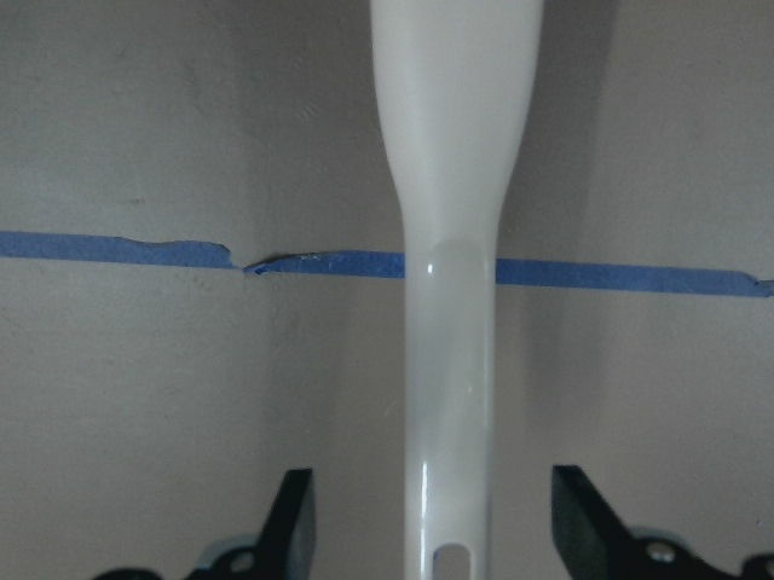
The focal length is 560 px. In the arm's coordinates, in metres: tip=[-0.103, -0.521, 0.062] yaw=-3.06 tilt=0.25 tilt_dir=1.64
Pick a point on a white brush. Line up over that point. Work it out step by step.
White brush: pixel (454, 241)
Spot straight below the gripper: (429, 469)
Offset right in the image ~ 0.009 m
Offset up in the image ~ 0.064 m
Image right, in the arm's axes = (cos(yaw), sin(yaw)) = (cos(-3.06), sin(-3.06)) = (-0.997, -0.082)
Image up, in the arm's axes = (-sin(yaw), cos(yaw)) = (0.082, -0.997)
Move = offset right * image right + offset up * image up = 0.009 * (-0.997, -0.082) + 0.064 * (0.082, -0.997) = (-0.004, -0.065) m
New position = tip + move = (-0.103, -0.521) + (-0.004, -0.065) = (-0.107, -0.586) m
Length of the move = sqrt((-0.004)**2 + (-0.065)**2) = 0.065 m
Already lined up (within 0.02 m)? 0.065 >= 0.02, so no
